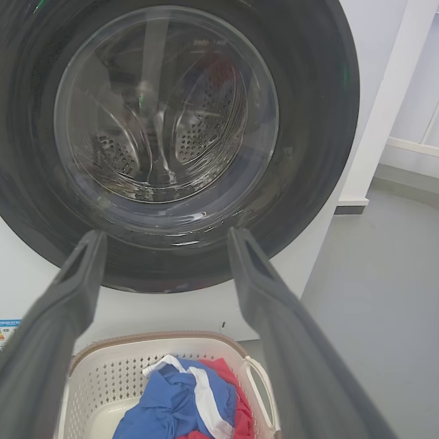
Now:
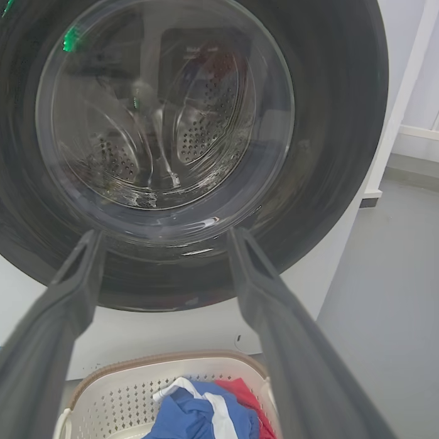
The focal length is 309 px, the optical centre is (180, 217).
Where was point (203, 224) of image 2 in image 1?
[192, 217]
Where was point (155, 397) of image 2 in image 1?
[144, 372]
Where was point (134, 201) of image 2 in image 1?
[133, 194]
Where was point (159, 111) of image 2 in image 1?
[160, 113]
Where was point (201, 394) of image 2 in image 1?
[186, 368]
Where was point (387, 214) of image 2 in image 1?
[372, 221]
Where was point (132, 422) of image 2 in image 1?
[122, 396]
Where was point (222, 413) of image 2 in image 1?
[204, 384]
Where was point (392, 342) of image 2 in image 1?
[367, 338]
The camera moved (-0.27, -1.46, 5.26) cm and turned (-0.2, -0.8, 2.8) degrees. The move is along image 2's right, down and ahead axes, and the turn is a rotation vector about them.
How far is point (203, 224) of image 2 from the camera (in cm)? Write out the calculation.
Match in image 1: (192, 217)
Lens distortion: small
Without the rotation = (192, 217) rotated by (0.2, 0.8, -2.8) degrees = (196, 215)
Disparity in y = 215 − 224 = -9 px, too small to triangulate
Depth ≈ 45.7 cm
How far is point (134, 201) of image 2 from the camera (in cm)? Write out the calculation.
Match in image 1: (133, 194)
Lens distortion: small
Without the rotation = (133, 194) rotated by (0.2, 0.8, -2.8) degrees = (136, 195)
Disparity in y = 195 − 201 = -6 px, too small to triangulate
Depth ≈ 45.0 cm
